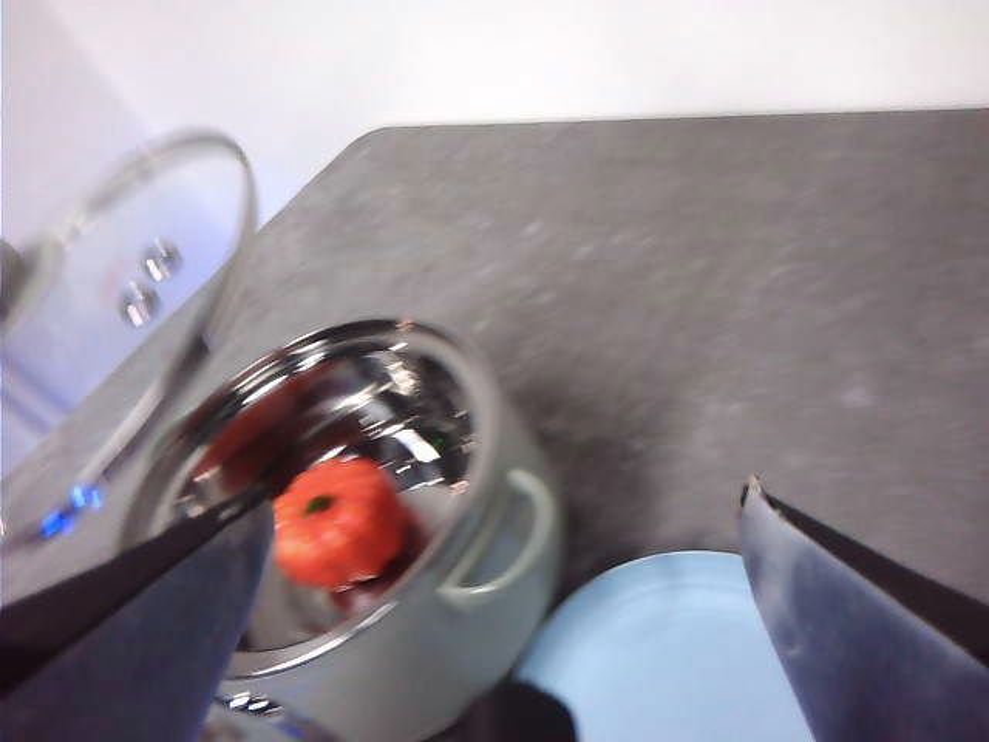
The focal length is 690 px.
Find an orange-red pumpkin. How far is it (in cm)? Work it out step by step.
Location: (337, 521)
Opposite edges: (277, 565), (394, 490)
Span in pixels = √((394 - 277)² + (565 - 490)²) = 139 px
Physical span ≈ 7.8 cm
Depth = focal length × physical span / span in pixels = 690 × 7.8 / 139 = 38.7 cm
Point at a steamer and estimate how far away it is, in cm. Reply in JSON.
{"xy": [487, 626], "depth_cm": 35.6}
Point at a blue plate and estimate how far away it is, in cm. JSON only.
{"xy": [665, 657], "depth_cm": 38.7}
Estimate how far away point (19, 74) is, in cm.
109.2
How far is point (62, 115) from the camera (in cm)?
115.1
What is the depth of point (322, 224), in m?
0.89
